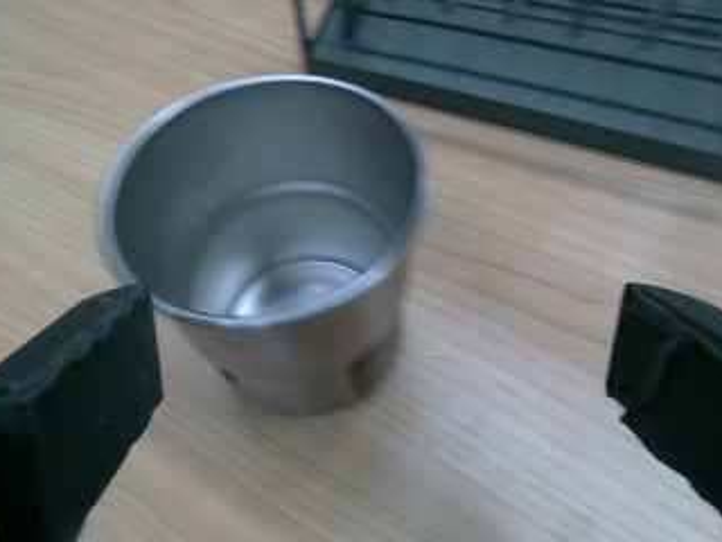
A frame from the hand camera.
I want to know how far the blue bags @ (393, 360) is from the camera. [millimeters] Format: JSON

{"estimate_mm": null}

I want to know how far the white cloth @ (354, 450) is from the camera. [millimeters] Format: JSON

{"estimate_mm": null}

Locate the steel cup and estimate the distance from the camera (millimeters). Format: JSON

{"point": [267, 238], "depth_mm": 179}

